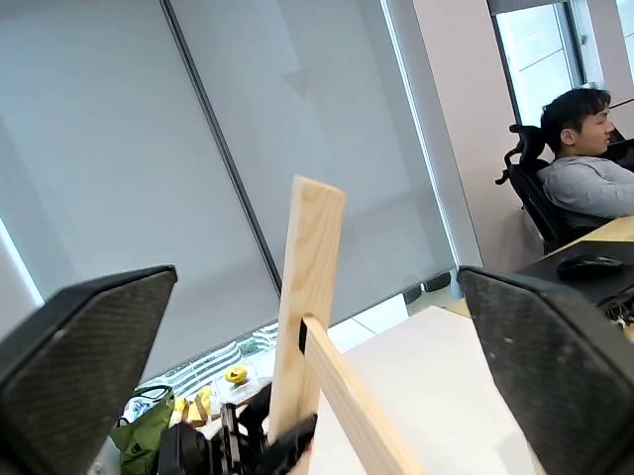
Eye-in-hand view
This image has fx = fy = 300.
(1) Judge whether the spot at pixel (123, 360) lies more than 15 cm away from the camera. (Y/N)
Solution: N
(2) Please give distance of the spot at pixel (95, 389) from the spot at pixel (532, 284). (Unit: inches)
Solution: Best guess: 3.7 in.
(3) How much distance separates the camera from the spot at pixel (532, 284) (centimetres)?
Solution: 6.5 cm from the camera.
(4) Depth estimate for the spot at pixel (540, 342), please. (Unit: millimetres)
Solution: 61 mm, roughly.
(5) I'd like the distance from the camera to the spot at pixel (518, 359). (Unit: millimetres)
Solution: Depth: 68 mm.
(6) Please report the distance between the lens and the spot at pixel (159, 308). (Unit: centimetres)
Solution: Roughly 8.4 cm.
